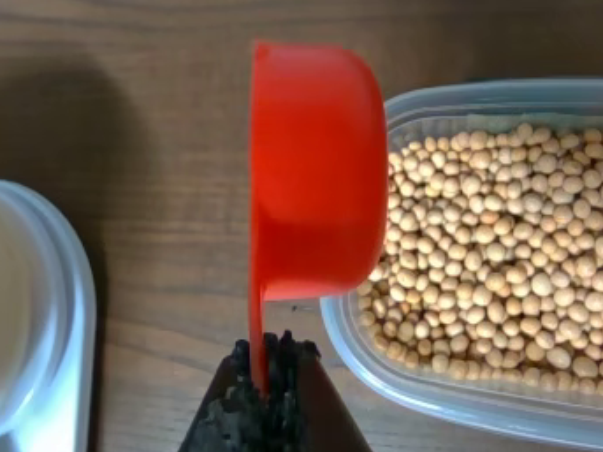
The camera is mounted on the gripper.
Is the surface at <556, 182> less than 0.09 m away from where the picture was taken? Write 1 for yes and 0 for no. 0
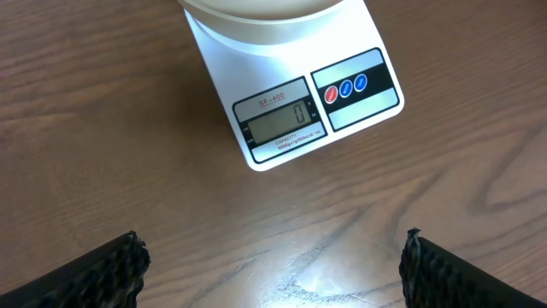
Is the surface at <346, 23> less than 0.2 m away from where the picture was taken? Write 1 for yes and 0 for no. 0
